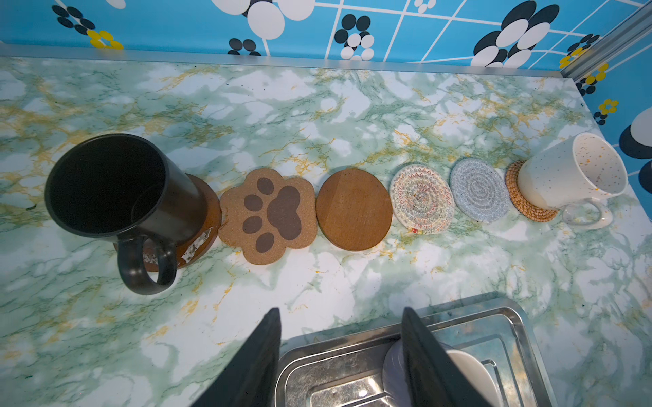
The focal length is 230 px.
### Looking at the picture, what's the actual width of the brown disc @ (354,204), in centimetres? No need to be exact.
Approximately 11 cm

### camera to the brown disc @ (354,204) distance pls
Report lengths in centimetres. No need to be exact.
Approximately 32 cm

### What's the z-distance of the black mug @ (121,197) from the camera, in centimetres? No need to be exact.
Approximately 23 cm

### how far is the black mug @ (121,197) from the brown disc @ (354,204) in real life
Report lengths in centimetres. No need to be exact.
Approximately 26 cm

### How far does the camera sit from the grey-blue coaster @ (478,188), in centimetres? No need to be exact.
Approximately 37 cm

